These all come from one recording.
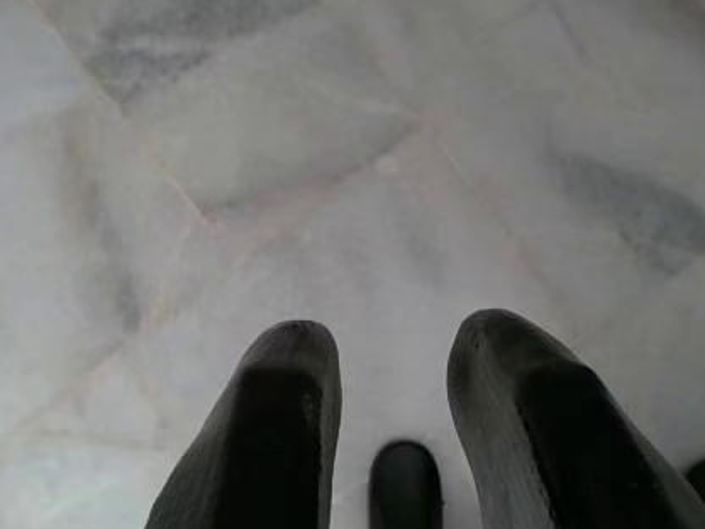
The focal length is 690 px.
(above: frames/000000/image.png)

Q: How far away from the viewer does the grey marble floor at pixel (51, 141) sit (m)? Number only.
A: 0.75
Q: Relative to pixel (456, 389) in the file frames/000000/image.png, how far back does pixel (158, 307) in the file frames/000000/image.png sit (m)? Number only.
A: 0.61
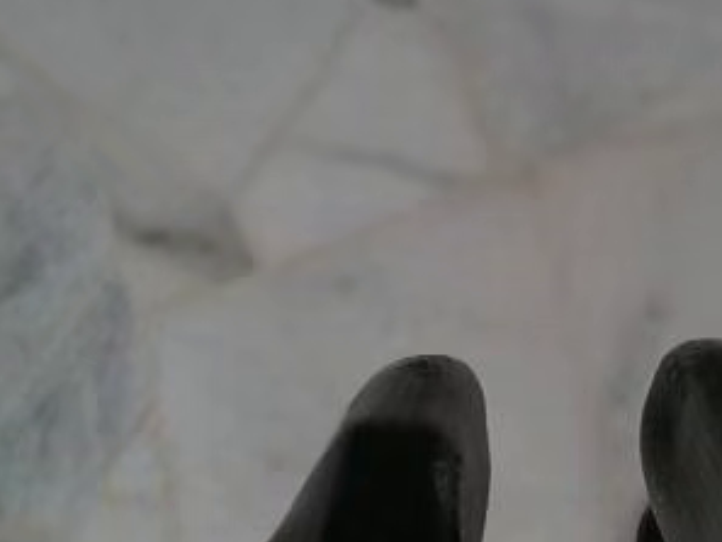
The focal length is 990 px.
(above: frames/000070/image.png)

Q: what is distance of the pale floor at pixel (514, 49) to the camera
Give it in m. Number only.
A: 0.75
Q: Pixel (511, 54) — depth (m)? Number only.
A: 0.75
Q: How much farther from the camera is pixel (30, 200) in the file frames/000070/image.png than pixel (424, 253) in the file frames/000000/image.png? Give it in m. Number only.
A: 0.14
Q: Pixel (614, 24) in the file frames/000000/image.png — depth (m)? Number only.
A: 0.77
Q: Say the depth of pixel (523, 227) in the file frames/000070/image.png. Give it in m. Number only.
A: 0.72
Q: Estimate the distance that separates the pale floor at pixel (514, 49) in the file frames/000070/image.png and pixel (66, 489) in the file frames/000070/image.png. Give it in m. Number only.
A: 0.48
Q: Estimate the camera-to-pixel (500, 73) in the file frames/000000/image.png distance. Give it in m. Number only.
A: 0.75
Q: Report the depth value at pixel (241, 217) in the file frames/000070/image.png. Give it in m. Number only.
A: 0.79
